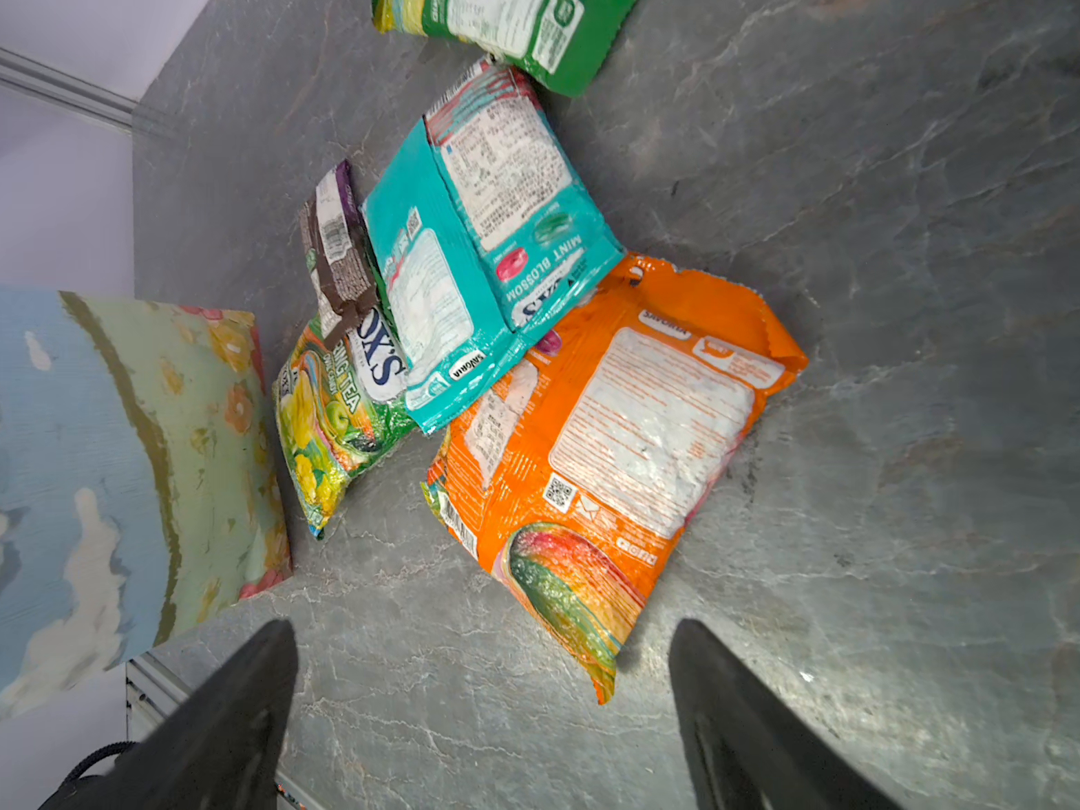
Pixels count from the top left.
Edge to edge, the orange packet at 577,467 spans 96 mm.
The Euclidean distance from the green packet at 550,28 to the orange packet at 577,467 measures 179 mm.
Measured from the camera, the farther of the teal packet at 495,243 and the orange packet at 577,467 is the teal packet.
